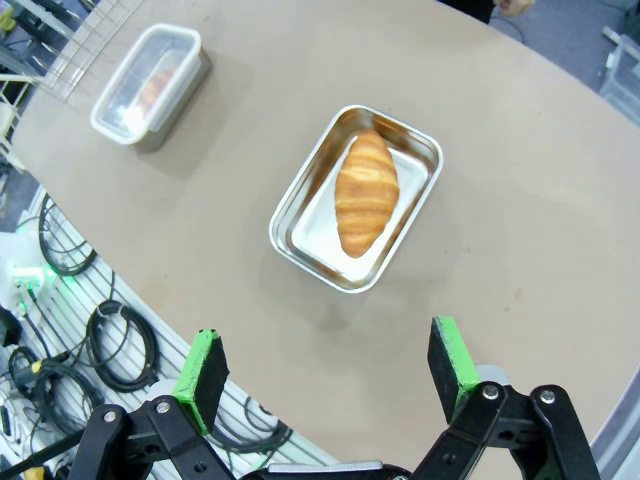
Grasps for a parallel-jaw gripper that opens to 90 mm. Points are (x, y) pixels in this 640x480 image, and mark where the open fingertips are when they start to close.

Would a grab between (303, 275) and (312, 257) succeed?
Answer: Yes

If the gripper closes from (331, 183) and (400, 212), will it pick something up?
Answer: Yes

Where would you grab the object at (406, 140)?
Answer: [[328, 184], [397, 224]]

